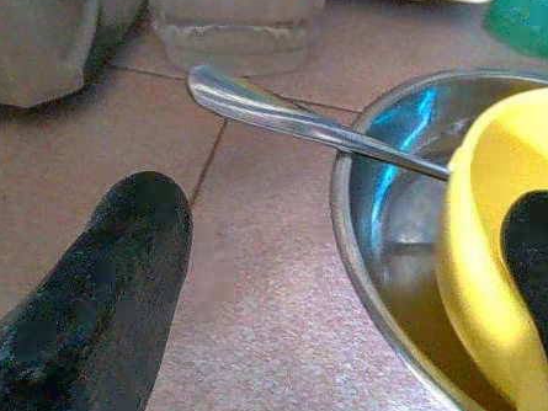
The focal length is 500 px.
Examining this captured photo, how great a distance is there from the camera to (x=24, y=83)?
18.7 centimetres

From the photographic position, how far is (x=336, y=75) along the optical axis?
24.2 centimetres

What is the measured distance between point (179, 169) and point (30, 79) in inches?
2.44

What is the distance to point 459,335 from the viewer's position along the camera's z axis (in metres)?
0.113

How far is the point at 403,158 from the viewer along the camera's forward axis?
0.160m

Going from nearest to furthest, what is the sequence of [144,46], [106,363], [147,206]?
[106,363]
[147,206]
[144,46]

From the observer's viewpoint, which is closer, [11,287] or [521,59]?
[11,287]

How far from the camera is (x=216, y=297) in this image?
16.2cm

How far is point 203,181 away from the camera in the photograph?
194mm

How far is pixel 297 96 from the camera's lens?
231 millimetres

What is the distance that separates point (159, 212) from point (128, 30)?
6.50 inches

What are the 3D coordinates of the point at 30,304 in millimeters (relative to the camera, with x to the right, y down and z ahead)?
(-31, 13, 67)

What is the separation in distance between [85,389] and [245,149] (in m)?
0.151

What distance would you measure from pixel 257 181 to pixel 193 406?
8.6 centimetres

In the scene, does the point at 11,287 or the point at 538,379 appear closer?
the point at 538,379

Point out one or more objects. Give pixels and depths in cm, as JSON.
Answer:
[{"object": "spoon", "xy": [287, 119], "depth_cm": 15.0}]

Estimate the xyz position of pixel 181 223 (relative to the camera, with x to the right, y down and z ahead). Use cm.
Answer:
(-1.7, 0.3, 9.5)

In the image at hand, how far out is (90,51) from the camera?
0.199m
